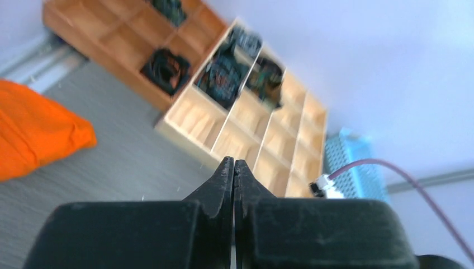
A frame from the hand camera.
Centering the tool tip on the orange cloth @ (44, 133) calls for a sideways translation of 25.8 cm to the left.
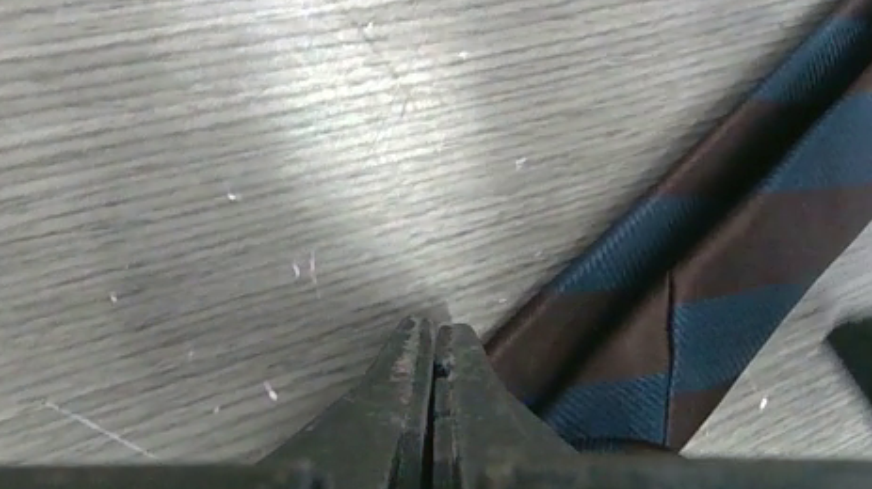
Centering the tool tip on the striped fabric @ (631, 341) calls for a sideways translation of 4.0 cm to the right.
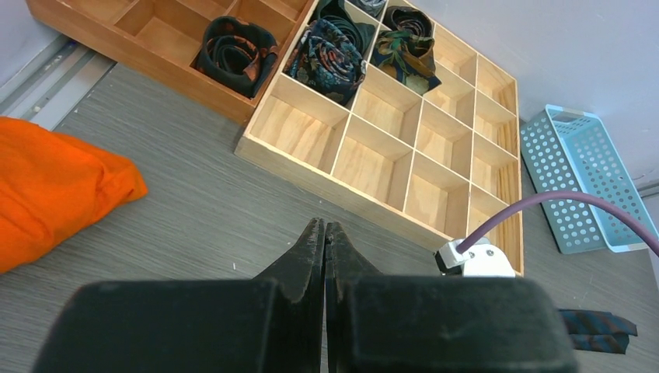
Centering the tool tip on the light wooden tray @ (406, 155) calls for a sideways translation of 11.6 cm to the right.
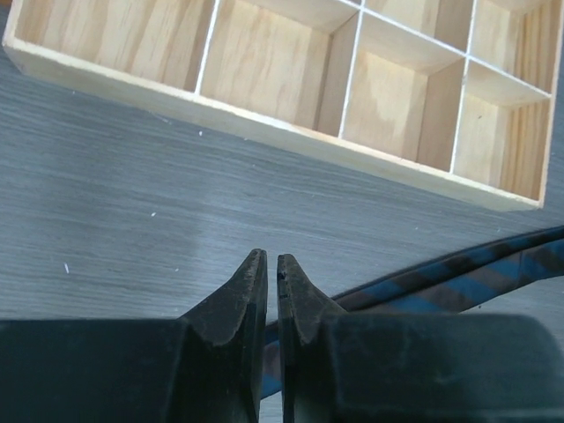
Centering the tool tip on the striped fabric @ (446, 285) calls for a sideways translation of 16.4 cm to the right.
